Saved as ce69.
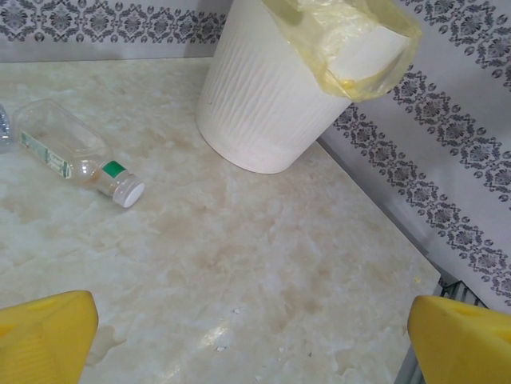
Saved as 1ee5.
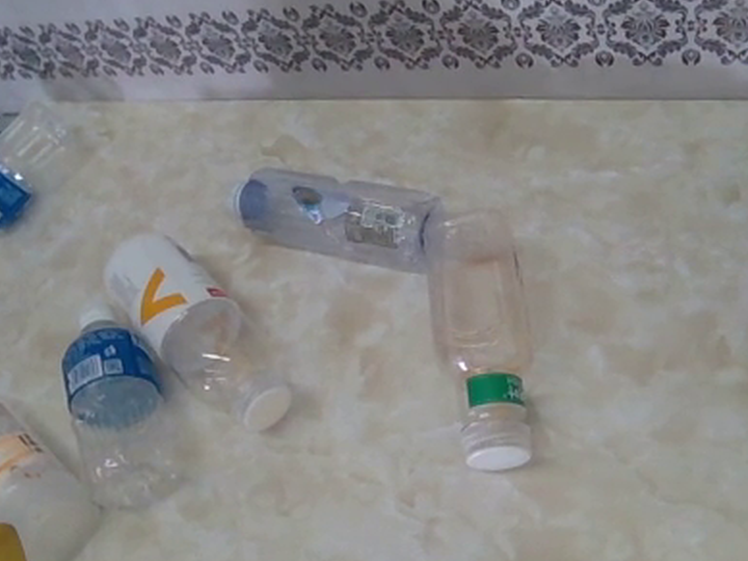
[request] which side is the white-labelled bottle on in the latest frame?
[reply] left
